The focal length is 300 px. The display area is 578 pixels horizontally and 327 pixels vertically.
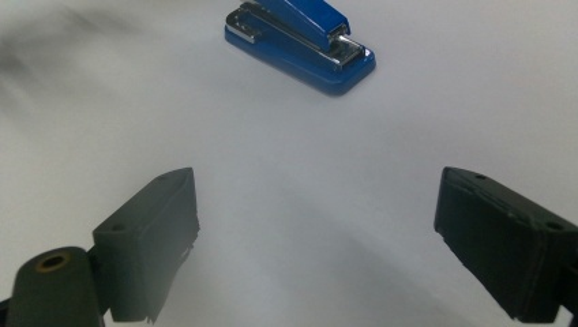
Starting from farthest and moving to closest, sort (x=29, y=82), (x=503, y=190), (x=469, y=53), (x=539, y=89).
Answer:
(x=29, y=82), (x=469, y=53), (x=539, y=89), (x=503, y=190)

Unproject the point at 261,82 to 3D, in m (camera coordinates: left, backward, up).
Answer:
(0.021, -0.223, 0.061)

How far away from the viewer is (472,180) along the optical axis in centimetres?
8.4

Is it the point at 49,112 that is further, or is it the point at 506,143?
the point at 49,112

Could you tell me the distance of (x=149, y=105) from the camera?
0.734ft

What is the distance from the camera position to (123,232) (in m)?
0.062

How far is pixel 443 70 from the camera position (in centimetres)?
20.8

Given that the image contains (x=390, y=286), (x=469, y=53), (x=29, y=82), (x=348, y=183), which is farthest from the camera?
(x=29, y=82)

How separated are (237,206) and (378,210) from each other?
7.6 centimetres

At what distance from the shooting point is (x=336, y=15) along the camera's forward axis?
0.654 feet

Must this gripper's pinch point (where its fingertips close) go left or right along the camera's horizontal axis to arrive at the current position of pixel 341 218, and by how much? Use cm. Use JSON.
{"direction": "right", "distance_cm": 1.9}

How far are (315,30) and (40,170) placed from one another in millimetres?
208

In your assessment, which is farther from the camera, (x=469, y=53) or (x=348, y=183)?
(x=469, y=53)

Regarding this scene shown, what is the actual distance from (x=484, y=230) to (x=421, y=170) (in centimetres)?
9.2

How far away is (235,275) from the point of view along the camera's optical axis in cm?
14.4

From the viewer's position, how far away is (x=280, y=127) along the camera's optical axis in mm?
196

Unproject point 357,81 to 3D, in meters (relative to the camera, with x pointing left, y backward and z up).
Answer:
(-0.049, -0.208, 0.058)

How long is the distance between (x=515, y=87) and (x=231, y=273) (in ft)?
0.685

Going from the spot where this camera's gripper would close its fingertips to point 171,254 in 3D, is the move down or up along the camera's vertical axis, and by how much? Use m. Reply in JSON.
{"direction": "down", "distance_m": 0.017}

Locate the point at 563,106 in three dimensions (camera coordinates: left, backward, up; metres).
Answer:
(-0.166, -0.178, 0.034)

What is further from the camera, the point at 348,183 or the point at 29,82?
the point at 29,82

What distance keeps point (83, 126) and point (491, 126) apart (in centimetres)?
27.8

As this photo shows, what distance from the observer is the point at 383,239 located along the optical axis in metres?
0.146

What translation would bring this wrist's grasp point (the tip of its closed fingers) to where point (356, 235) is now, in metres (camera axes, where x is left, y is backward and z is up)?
(-0.025, -0.036, -0.029)

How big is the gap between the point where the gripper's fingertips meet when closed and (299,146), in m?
0.074

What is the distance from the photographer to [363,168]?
0.558 feet

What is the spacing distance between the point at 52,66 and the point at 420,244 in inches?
13.24
